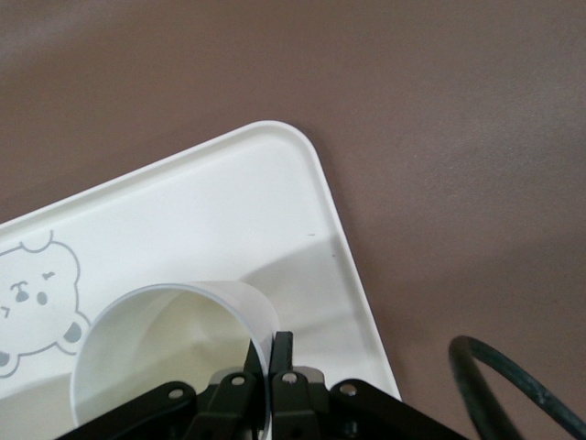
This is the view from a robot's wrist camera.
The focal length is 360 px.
Query: Which of point (x=162, y=247) and point (x=126, y=420) is the camera farther from?
Result: point (x=162, y=247)
Query: Which object has the greater depth, point (x=0, y=249) or point (x=502, y=339)?
Result: point (x=0, y=249)
Query: Camera distance of point (x=370, y=231)? Answer in inches.
Result: 8.6
Query: Tell me which of point (x=110, y=414) and point (x=254, y=230) sits nearer to the lens.
Result: point (x=110, y=414)
Query: I need the actual distance from point (x=370, y=231) to point (x=162, y=247), not the on-screen one. Answer in inches.
Result: 5.4
